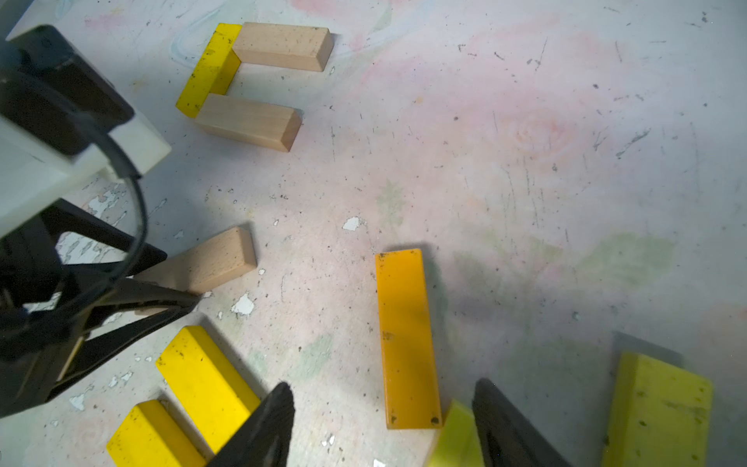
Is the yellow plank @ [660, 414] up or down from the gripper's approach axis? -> Down.
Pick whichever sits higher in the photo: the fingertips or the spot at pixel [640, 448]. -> The fingertips.
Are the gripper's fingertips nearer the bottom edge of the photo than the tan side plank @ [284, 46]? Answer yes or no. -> Yes.
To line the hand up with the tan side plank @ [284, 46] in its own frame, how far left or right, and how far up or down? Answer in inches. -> Left: 3 inches, up: 5 inches.
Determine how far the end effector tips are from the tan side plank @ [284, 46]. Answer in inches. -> 10 inches.
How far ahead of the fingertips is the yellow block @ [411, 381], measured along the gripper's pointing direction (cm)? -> 3 centimeters.
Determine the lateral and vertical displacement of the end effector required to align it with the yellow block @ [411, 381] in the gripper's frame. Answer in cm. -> Right: 2 centimeters, down: 4 centimeters.
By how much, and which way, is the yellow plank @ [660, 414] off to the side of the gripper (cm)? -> Right: 13 centimeters.
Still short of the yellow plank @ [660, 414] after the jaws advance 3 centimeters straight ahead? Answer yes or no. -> No.
